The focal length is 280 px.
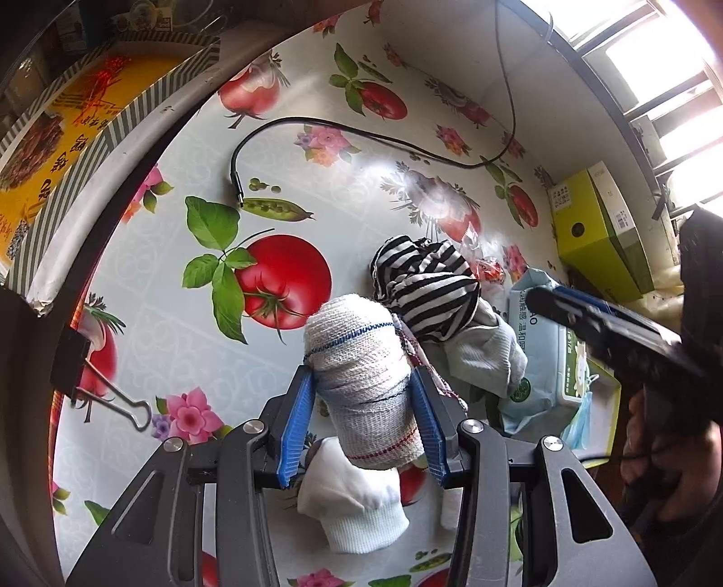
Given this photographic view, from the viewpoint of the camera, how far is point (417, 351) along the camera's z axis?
6.93 inches

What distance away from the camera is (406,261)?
0.197m

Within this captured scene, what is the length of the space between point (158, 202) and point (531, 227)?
1.414 feet

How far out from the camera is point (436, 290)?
16.9 cm

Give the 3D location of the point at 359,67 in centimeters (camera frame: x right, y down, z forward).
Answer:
(0.0, -30.0, 25.8)

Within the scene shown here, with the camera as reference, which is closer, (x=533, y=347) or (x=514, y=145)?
(x=533, y=347)

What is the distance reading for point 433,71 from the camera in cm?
31.2

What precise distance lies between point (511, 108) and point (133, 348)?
56.0cm

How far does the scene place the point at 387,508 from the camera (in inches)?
5.85

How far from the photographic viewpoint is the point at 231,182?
18.3 centimetres

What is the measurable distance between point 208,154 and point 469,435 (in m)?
0.242

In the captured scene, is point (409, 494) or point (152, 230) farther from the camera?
point (409, 494)

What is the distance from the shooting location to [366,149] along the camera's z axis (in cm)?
24.1

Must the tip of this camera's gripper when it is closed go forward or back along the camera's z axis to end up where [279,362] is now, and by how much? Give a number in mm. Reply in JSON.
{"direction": "forward", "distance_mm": 45}

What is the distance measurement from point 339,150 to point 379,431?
0.230 meters

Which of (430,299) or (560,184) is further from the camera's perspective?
(560,184)

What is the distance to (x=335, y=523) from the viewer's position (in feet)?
0.464

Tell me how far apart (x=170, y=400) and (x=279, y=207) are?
15.9cm

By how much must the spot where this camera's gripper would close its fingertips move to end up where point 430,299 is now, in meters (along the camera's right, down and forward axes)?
(0.044, -0.037, 0.040)

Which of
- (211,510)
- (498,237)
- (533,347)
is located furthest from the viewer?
(498,237)

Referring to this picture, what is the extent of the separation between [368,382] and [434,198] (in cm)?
21.7

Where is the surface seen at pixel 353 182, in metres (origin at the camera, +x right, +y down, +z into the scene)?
(-0.005, -0.105, 0.226)

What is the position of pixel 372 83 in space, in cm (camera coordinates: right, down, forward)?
(1.6, -27.5, 26.8)

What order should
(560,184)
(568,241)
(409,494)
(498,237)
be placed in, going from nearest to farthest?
(409,494)
(498,237)
(568,241)
(560,184)

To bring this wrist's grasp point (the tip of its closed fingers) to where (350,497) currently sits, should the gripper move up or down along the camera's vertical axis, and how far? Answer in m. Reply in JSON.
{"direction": "down", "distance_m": 0.086}

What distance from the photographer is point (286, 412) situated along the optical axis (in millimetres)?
87

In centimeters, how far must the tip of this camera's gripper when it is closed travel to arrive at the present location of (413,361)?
5.7
